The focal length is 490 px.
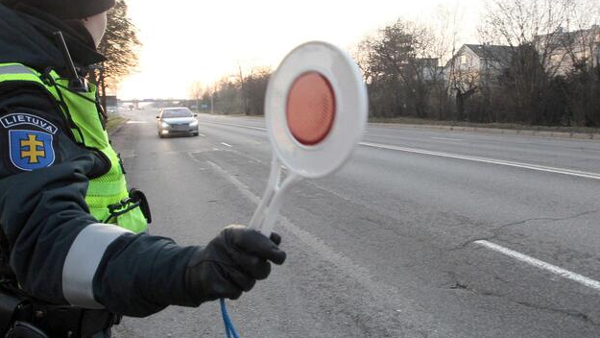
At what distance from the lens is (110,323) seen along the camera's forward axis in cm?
141

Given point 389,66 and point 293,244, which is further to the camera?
point 389,66

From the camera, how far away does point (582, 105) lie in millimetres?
23021

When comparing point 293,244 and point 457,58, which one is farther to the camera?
point 457,58

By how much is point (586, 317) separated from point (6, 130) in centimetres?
359

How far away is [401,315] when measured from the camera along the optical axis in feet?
11.5

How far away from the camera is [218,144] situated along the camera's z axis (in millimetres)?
19634

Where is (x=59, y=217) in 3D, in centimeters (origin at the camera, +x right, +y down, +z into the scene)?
(-50, 10, 103)

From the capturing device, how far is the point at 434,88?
118 ft

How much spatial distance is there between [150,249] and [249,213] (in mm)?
6242

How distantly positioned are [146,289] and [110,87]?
145 ft

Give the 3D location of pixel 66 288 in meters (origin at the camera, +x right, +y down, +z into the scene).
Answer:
(-0.48, 0.25, 1.02)

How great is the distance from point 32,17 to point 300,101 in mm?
821

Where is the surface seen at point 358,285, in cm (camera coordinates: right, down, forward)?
(49, 97, 409)

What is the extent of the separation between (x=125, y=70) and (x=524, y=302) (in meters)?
31.6

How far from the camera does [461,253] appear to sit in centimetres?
475

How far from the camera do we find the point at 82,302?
104 centimetres

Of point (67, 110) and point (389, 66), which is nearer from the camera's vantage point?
point (67, 110)

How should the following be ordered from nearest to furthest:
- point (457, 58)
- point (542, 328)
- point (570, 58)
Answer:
point (542, 328) < point (570, 58) < point (457, 58)

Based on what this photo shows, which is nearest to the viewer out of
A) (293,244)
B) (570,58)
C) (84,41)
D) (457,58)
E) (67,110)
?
(67,110)

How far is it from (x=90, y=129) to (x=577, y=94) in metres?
26.2

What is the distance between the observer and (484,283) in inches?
156

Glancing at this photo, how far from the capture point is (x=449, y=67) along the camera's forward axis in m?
36.1
